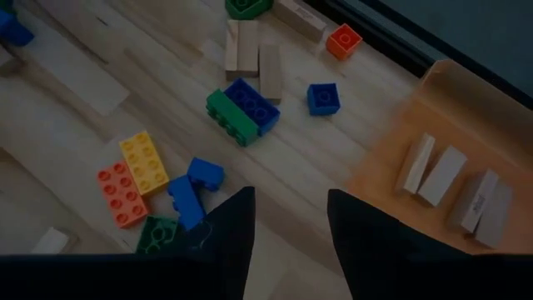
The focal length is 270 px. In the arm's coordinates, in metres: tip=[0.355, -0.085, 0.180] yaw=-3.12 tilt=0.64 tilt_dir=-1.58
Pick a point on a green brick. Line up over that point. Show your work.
Green brick: at (225, 112)
Spot straight below the gripper: (273, 217)
Gap right in the picture ≈ -0.054 m
Gap up in the picture ≈ 0.108 m
Picture right, in the arm's axes = (cos(yaw), sin(yaw)) = (cos(-3.12), sin(-3.12)) = (-1.000, -0.022)
Picture up, in the arm's axes = (-sin(yaw), cos(yaw)) = (0.022, -1.000)
Move = gap right × picture right + gap up × picture up = -0.054 × (-1.000, -0.022) + 0.108 × (0.022, -1.000) = (0.056, -0.107) m
New position = tip + move = (0.355, -0.085) + (0.056, -0.107) = (0.411, -0.192) m
Distance to move = √(0.056² + (-0.107)²) = 0.121 m
Lined up before moving (within 0.02 m)? 0.121 ≥ 0.02, so no
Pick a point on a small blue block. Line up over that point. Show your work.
Small blue block: at (322, 94)
Spot straight below the gripper: (273, 217)
Gap right in the picture ≈ 0.056 m
Gap up in the picture ≈ 0.139 m
Picture right, in the arm's axes = (cos(yaw), sin(yaw)) = (cos(-3.12), sin(-3.12)) = (-1.000, -0.022)
Picture up, in the arm's axes = (-sin(yaw), cos(yaw)) = (0.022, -1.000)
Move = gap right × picture right + gap up × picture up = 0.056 × (-1.000, -0.022) + 0.139 × (0.022, -1.000) = (-0.053, -0.140) m
New position = tip + move = (0.355, -0.085) + (-0.053, -0.140) = (0.302, -0.225) m
Distance to move = √((-0.053)² + (-0.140)²) = 0.150 m
Lined up before moving (within 0.02 m)? 0.150 ≥ 0.02, so no
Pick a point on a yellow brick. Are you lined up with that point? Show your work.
Yellow brick: at (143, 161)
Spot straight below the gripper: (273, 217)
Gap right in the picture ≈ -0.138 m
Gap up in the picture ≈ 0.055 m
Picture right, in the arm's axes = (cos(yaw), sin(yaw)) = (cos(-3.12), sin(-3.12)) = (-1.000, -0.022)
Picture up, in the arm's axes = (-sin(yaw), cos(yaw)) = (0.022, -1.000)
Move = gap right × picture right + gap up × picture up = -0.138 × (-1.000, -0.022) + 0.055 × (0.022, -1.000) = (0.139, -0.052) m
New position = tip + move = (0.355, -0.085) + (0.139, -0.052) = (0.494, -0.137) m
Distance to move = √(0.139² + (-0.052)²) = 0.148 m
Lined up (within 0.02 m)? 0.148 ≥ 0.02, so no
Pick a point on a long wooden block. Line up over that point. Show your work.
Long wooden block: at (452, 159)
Spot straight below the gripper: (273, 217)
Gap right in the picture ≈ 0.205 m
Gap up in the picture ≈ 0.065 m
Picture right, in the arm's axes = (cos(yaw), sin(yaw)) = (cos(-3.12), sin(-3.12)) = (-1.000, -0.022)
Picture up, in the arm's axes = (-sin(yaw), cos(yaw)) = (0.022, -1.000)
Move = gap right × picture right + gap up × picture up = 0.205 × (-1.000, -0.022) + 0.065 × (0.022, -1.000) = (-0.204, -0.070) m
New position = tip + move = (0.355, -0.085) + (-0.204, -0.070) = (0.151, -0.155) m
Distance to move = √((-0.204)² + (-0.070)²) = 0.216 m
Lined up before moving (within 0.02 m)? 0.216 ≥ 0.02, so no
